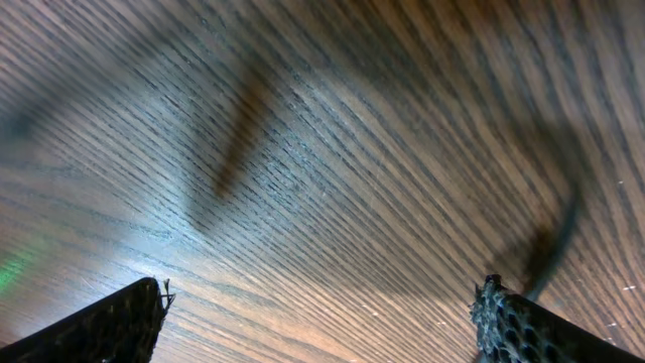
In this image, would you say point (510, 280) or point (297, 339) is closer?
point (510, 280)

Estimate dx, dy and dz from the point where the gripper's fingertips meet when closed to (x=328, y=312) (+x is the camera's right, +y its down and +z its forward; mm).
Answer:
(2, 16, 29)

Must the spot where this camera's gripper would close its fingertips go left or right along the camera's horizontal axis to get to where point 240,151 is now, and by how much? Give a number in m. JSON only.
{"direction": "left", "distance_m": 0.020}

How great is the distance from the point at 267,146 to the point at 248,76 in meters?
0.018

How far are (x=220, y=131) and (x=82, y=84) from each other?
0.113ft

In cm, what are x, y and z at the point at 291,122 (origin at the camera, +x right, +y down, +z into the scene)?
(-0.7, -1.4, 7.6)

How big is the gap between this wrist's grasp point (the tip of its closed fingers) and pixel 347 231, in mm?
21

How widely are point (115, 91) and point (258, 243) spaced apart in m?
0.058

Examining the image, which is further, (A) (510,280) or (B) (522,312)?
(A) (510,280)

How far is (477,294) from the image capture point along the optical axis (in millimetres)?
106

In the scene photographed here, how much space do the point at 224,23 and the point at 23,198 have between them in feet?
0.322

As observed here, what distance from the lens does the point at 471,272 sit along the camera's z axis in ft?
0.327

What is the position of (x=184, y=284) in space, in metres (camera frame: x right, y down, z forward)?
(-0.054, 0.040, 0.127)

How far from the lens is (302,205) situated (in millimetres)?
92

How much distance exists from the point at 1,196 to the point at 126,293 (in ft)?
0.227

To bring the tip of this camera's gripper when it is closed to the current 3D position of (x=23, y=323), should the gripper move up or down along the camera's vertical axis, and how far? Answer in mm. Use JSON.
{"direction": "down", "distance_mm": 42}

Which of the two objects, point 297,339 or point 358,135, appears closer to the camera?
point 358,135

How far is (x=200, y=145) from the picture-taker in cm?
8.4

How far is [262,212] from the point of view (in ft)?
0.314

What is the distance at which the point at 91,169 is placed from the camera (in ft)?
0.312

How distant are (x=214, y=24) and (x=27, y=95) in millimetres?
56

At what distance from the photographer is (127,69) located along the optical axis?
0.073 m

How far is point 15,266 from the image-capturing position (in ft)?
0.452

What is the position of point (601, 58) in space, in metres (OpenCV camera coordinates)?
(0.051, -0.022, 0.059)

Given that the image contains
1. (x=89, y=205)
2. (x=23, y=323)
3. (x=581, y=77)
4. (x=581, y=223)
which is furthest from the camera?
(x=23, y=323)

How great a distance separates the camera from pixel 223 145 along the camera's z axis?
0.272 ft

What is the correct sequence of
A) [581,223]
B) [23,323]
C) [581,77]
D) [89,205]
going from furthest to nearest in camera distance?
1. [23,323]
2. [89,205]
3. [581,223]
4. [581,77]
